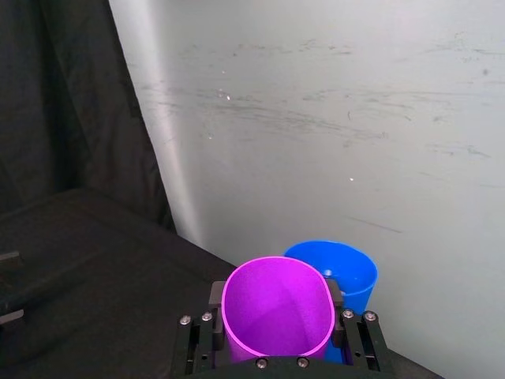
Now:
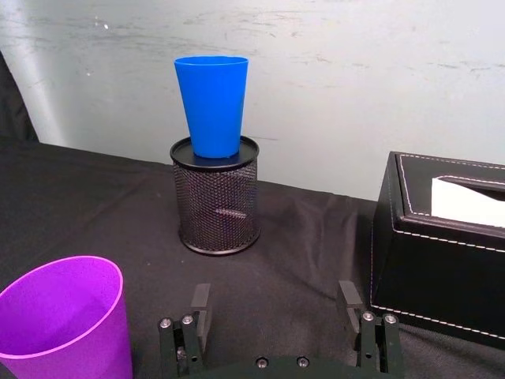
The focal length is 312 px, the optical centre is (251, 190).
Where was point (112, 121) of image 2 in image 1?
[227, 181]
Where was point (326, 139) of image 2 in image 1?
[471, 245]
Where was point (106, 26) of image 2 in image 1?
[228, 97]
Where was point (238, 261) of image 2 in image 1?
out of view
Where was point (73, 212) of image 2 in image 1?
[161, 346]
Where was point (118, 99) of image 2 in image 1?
[234, 163]
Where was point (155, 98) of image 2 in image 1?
[268, 167]
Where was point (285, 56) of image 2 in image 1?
[422, 143]
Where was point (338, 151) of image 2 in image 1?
[488, 263]
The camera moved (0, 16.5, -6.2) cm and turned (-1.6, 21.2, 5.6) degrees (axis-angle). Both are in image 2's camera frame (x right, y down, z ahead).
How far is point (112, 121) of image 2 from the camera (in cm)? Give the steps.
In image 1: (227, 181)
Lens distortion: small
With the camera's turn undone = (227, 181) rotated by (1.6, -21.2, -5.6) degrees = (100, 180)
Disparity in y = 180 - 121 = 59 px
Pixels from centre = 180 - 190 = -10 px
Depth = (focal length · move down - pixels from centre · move ahead) / disparity = (312 · 16.5 - (-10) · (-6.2)) / 59 = (5148 - 62) / 59 = 5086 / 59 = 86.2 cm
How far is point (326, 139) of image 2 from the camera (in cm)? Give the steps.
In image 1: (471, 245)
Lens distortion: small
With the camera's turn undone = (471, 245) rotated by (1.6, -21.2, -5.6) degrees = (331, 215)
Disparity in y = 215 - 139 = 76 px
Pixels from centre = 215 - 190 = 25 px
Depth = (focal length · move down - pixels from centre · move ahead) / disparity = (312 · 16.5 - 25 · (-6.2)) / 76 = (5148 - (-155)) / 76 = 5303 / 76 = 69.8 cm
